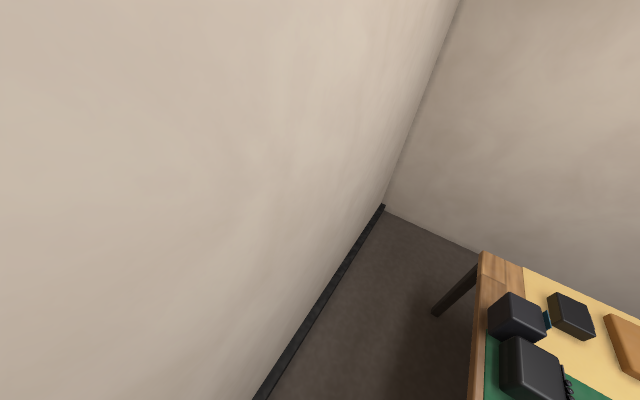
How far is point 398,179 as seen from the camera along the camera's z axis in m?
2.296

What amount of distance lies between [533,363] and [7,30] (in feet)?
4.346

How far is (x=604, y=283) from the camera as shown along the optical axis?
180.4 centimetres

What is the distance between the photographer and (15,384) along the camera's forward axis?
238 mm

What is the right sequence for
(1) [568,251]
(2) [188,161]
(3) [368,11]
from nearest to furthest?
(2) [188,161], (3) [368,11], (1) [568,251]

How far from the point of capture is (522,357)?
2.587ft

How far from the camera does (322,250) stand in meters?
1.146

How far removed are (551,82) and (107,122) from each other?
212.3 centimetres

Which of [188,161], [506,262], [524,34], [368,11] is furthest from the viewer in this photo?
[524,34]

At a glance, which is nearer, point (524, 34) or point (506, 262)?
point (506, 262)

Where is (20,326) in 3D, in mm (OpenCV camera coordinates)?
(-295, 125, 221)

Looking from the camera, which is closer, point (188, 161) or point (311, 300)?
point (188, 161)

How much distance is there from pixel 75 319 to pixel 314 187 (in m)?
0.547

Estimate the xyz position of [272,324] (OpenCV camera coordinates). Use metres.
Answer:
(-0.201, 0.527, 0.949)

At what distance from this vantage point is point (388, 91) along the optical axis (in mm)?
944

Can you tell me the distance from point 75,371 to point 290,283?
67.0cm

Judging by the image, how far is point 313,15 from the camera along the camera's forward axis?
38.1 cm

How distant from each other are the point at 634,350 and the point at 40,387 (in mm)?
1791

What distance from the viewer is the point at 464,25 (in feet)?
4.804

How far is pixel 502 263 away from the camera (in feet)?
4.118

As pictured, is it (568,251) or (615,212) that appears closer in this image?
(615,212)

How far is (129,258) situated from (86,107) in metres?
0.185

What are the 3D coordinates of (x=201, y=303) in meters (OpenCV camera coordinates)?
(-0.242, 0.212, 0.458)
